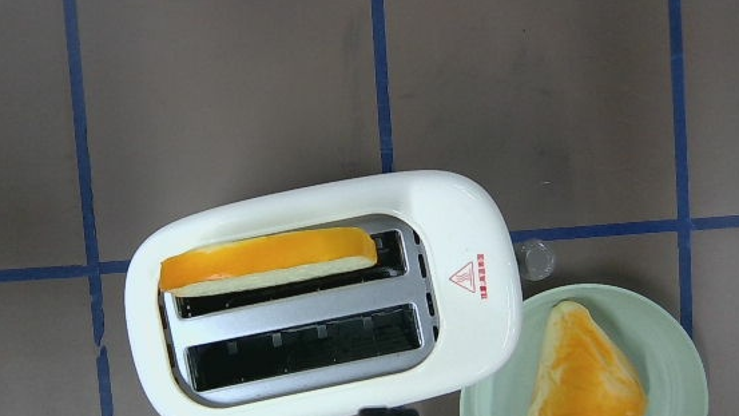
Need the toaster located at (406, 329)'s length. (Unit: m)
0.217 metres.
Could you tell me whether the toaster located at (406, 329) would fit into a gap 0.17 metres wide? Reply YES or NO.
YES.
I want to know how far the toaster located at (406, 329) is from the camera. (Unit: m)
0.359 metres.
